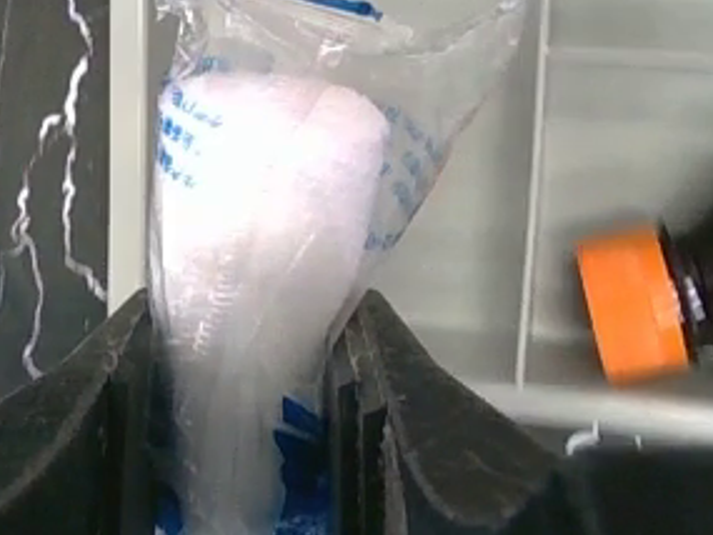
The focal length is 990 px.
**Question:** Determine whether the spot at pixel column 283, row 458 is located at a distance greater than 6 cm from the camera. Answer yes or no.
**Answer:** Yes

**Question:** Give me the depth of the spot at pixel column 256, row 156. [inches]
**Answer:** 5.1 in.

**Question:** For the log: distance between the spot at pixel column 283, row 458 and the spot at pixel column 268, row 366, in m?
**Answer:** It comes to 0.013 m.

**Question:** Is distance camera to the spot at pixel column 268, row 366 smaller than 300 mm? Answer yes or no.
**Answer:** Yes

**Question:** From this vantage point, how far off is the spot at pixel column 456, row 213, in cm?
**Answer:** Around 22.6 cm.

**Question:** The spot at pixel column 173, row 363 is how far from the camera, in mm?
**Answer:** Looks like 131 mm.

